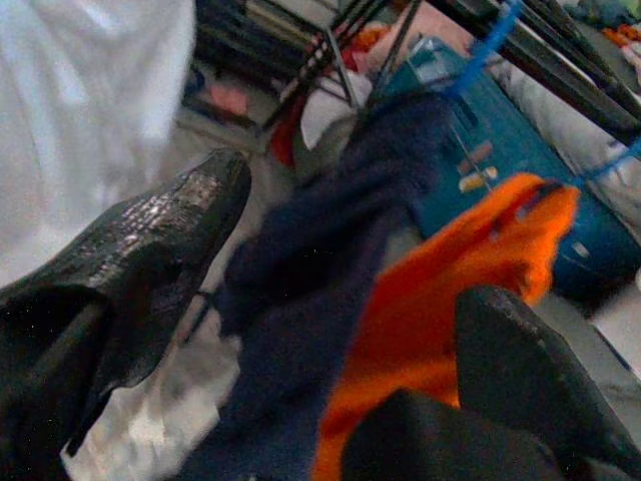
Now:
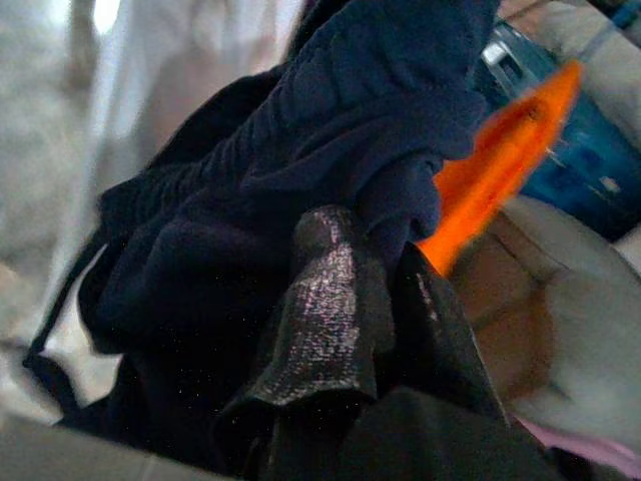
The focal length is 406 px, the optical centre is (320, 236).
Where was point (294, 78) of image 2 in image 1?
moved
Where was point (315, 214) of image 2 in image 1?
moved
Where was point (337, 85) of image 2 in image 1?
moved
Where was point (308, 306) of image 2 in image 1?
moved
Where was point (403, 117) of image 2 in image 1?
moved
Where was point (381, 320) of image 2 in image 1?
on the gripper
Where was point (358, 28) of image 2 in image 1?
moved
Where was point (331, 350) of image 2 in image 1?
moved
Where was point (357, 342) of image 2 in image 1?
moved
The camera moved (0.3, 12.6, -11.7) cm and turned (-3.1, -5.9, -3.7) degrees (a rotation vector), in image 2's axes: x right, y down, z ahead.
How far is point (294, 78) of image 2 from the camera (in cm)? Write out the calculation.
Match in image 1: it moved, so can't triangulate
Depth by eye ≈ 11.5 cm
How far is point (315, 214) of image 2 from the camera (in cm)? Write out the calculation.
Match in image 1: it moved, so can't triangulate
Depth by eye ≈ 8.0 cm
